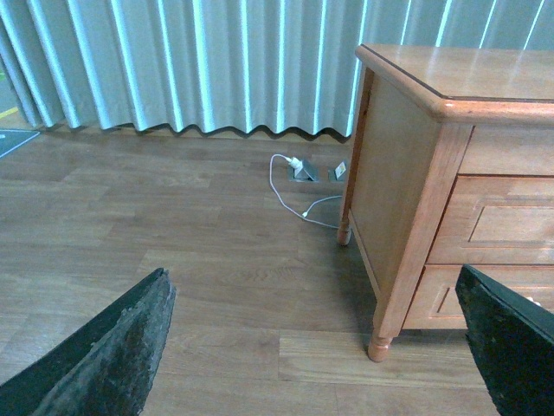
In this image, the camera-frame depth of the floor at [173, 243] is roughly 97 centimeters.
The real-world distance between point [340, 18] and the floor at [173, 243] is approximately 106 centimeters.
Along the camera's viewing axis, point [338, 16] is 132 centimeters out.
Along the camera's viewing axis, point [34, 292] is 80 centimeters out.
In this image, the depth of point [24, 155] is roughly 140 centimeters.
